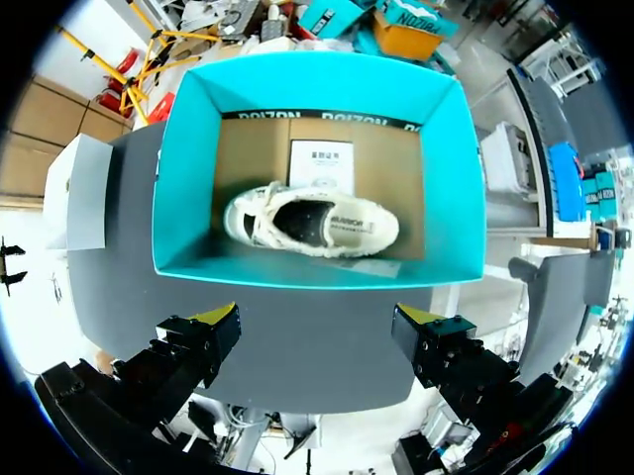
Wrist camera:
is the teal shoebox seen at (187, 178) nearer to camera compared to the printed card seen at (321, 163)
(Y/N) Y.
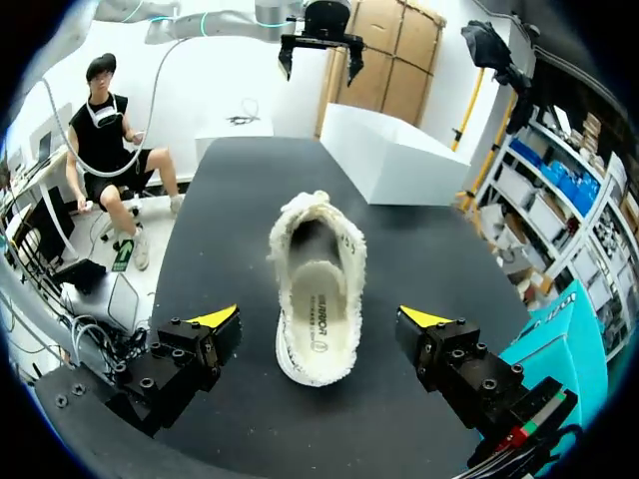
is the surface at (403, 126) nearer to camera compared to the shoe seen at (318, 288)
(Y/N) N.
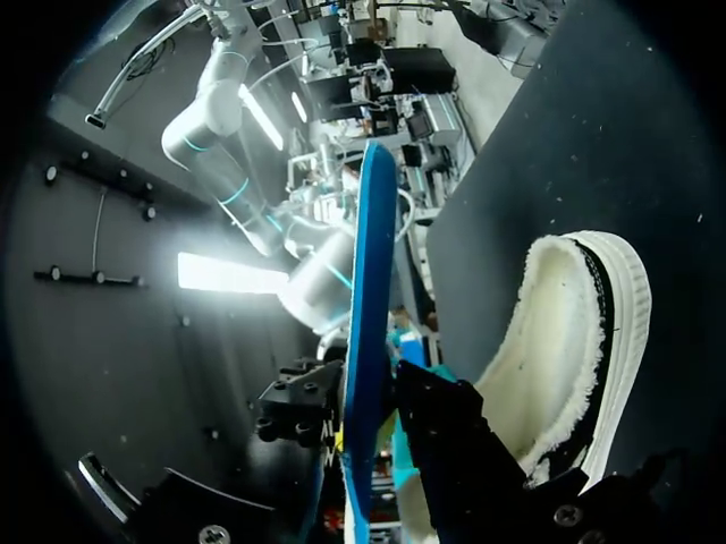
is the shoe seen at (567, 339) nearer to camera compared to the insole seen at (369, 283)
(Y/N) N.
